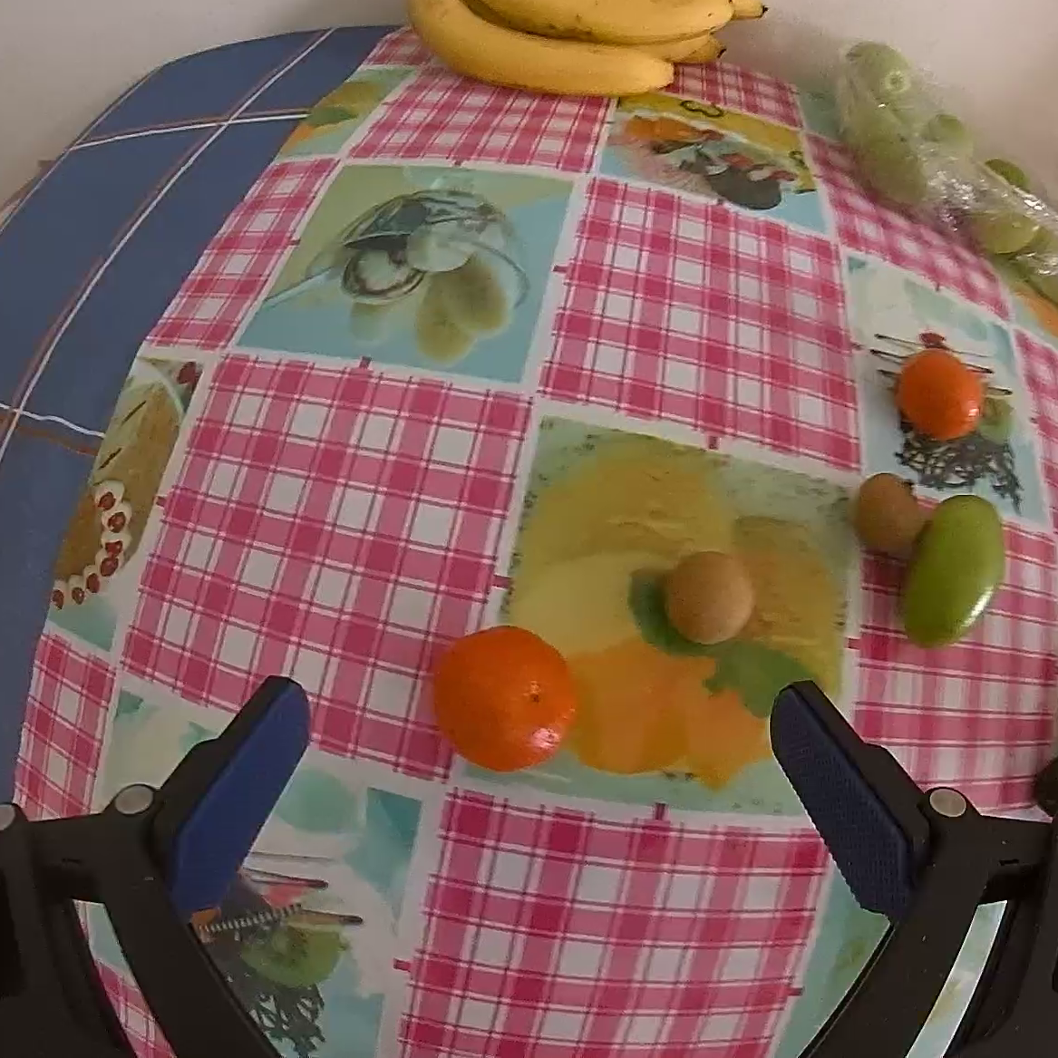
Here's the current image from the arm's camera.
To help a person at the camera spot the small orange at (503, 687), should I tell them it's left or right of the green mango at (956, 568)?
left
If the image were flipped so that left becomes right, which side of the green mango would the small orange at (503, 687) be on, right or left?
right
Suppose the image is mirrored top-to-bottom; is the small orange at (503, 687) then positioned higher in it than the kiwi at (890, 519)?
yes
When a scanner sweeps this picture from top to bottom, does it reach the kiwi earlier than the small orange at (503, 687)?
yes
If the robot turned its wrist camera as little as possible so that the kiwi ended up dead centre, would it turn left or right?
right
